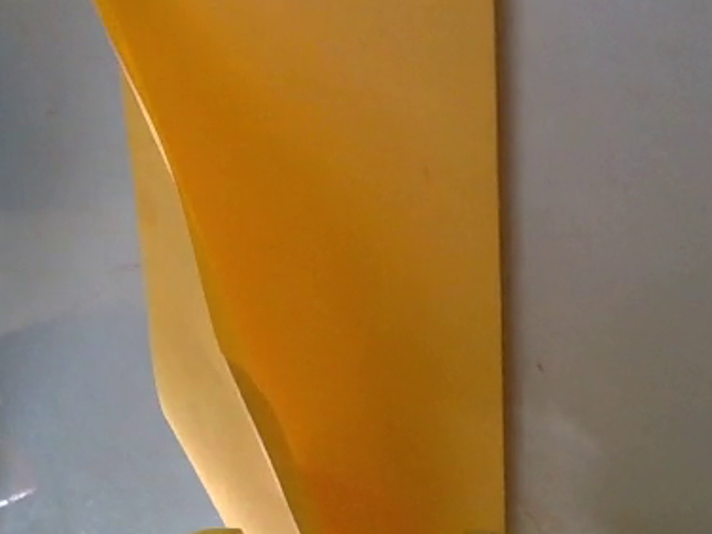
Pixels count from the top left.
The camera sees the surface at (487, 188) at a depth of 3.9 inches.
The camera sees the surface at (339, 171) at a depth of 4.6 inches.
The camera sees the surface at (428, 400) at a depth of 4.5 inches.
The camera sees the surface at (29, 127) at a depth of 7.9 inches.
The camera sees the surface at (383, 40) at a depth of 4.2 inches.
The camera sees the surface at (650, 40) at a depth of 3.2 inches.
